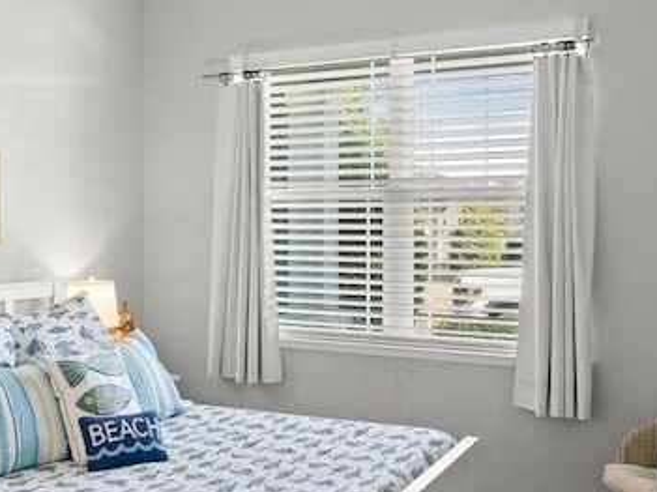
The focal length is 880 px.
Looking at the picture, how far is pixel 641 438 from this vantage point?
136 inches

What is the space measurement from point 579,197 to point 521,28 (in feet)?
2.54

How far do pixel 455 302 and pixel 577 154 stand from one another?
2.78 feet

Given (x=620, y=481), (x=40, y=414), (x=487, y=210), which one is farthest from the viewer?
(x=487, y=210)

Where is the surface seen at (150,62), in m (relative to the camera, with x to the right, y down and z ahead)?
(-0.97, -1.00, 4.68)

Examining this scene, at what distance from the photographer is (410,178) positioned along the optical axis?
411cm

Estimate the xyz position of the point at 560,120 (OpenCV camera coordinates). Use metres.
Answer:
(0.96, -0.52, 3.73)

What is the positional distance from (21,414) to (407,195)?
212 centimetres

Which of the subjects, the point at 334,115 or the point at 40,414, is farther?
the point at 334,115

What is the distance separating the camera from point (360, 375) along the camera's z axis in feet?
14.0

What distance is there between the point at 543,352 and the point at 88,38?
2618 mm

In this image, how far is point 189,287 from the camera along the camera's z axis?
465cm

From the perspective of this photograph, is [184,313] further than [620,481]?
Yes

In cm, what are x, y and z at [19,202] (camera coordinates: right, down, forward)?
(-140, -19, 386)

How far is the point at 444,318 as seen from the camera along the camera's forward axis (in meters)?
4.09

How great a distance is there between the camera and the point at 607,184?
3.74 m

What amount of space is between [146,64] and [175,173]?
24.5 inches

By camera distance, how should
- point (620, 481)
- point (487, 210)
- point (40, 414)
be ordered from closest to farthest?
point (40, 414)
point (620, 481)
point (487, 210)

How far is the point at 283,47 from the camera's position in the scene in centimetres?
434

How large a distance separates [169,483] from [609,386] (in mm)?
2017

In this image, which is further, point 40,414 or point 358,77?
point 358,77

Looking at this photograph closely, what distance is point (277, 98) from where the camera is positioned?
4411 mm

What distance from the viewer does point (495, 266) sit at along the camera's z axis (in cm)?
398
